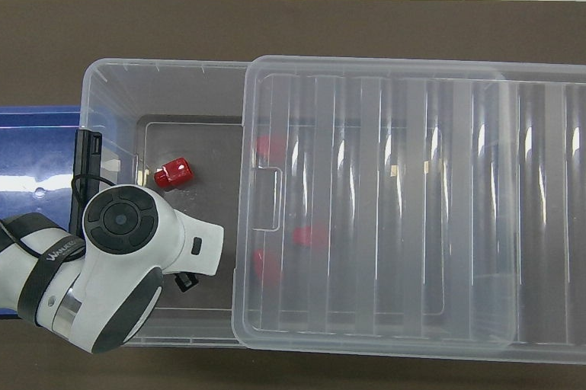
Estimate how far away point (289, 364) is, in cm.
83.7
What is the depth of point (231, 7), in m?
0.890
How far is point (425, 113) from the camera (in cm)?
69.2
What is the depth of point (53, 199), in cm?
85.2
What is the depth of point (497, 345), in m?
0.657
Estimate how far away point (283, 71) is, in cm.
70.6
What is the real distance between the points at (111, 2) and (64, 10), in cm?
8.3
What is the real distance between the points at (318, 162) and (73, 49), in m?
0.494
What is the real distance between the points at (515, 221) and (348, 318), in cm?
25.0
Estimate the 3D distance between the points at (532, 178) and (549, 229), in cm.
10.5
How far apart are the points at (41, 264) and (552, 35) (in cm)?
86.9
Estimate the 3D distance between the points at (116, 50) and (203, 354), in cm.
53.1
